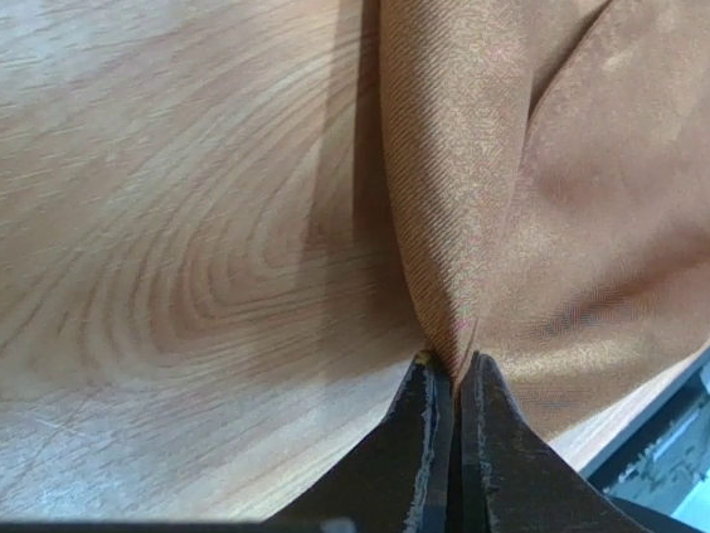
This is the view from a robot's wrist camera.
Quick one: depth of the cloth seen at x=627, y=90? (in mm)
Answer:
175 mm
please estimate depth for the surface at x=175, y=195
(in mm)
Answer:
111 mm
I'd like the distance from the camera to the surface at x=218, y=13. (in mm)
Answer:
102 mm
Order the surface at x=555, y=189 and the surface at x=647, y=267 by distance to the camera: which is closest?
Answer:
the surface at x=555, y=189
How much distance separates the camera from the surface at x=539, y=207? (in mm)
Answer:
169 mm
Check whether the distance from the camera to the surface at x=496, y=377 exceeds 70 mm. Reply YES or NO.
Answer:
YES
